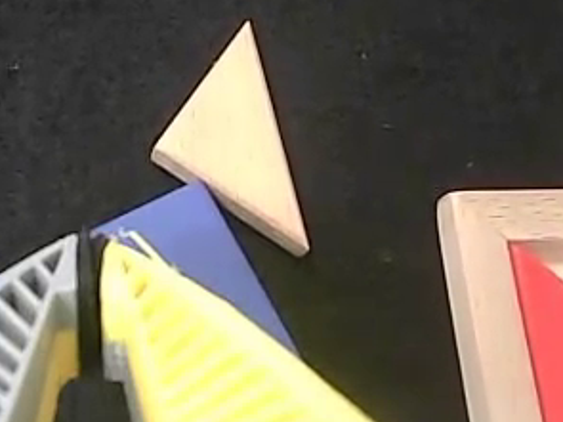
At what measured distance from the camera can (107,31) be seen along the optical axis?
17.8cm

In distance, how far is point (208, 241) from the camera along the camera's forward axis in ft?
0.528

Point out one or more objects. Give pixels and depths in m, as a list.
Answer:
- tan triangle [237,140]: 0.169 m
- tray [472,331]: 0.170 m

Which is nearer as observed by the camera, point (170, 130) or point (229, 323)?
point (229, 323)

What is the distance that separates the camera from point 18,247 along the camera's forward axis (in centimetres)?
16.0

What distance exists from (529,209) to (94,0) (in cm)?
9.7

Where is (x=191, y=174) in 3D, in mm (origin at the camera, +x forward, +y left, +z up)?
(167, 17, 7)

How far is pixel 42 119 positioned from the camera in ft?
0.553

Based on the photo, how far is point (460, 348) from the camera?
173 mm

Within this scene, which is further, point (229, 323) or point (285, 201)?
point (285, 201)

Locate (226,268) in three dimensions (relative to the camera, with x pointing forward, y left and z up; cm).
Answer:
(16.1, 1.0, -1.0)

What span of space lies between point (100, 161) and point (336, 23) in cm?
6.1

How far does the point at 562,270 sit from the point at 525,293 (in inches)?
0.50

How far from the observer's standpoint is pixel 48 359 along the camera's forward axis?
0.365 feet

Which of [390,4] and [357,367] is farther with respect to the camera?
[390,4]

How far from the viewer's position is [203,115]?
0.169 metres

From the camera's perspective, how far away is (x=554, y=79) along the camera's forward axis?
0.647ft

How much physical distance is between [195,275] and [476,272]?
5.3 cm
